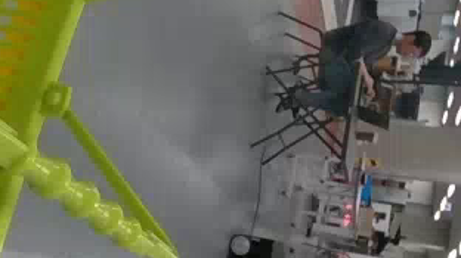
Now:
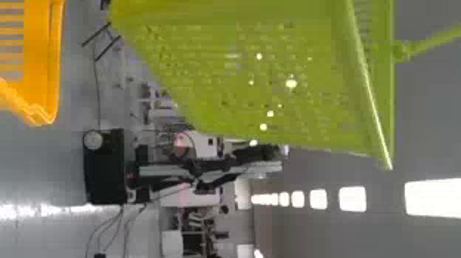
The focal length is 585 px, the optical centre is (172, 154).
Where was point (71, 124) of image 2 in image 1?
[220, 222]
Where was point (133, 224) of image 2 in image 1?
out of view
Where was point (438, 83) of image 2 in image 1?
out of view
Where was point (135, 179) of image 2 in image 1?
out of view
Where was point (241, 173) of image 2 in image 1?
out of view
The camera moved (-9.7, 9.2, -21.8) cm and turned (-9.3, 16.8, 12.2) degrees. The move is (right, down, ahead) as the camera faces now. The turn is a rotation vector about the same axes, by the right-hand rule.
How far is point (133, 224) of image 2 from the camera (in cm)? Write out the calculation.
Same point in image 1: out of view, so can't triangulate
Depth ≈ 677.1 cm
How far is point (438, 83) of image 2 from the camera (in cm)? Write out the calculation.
Same point in image 1: out of view, so can't triangulate
Depth ≈ 429.2 cm
